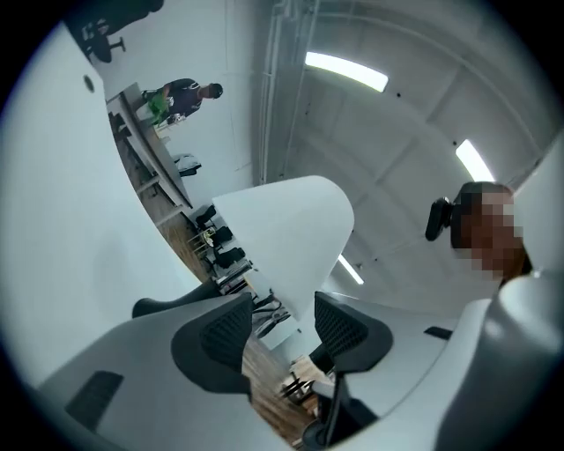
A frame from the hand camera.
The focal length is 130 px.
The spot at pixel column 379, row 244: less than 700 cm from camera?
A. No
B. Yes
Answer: B
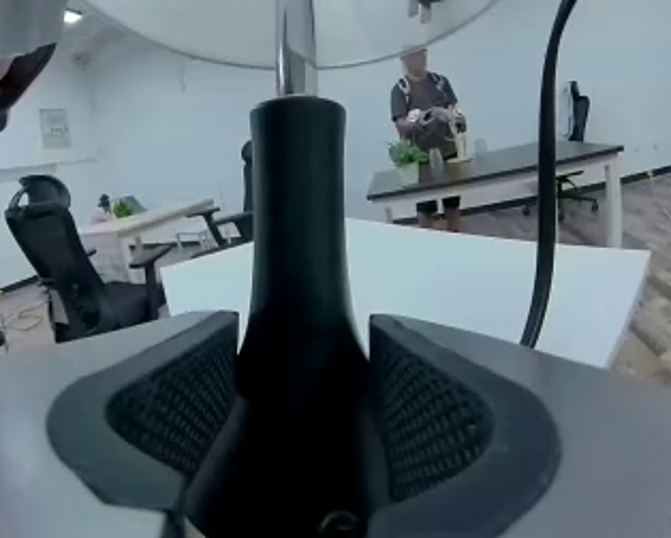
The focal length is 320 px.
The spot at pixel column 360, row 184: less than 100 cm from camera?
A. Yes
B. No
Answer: B
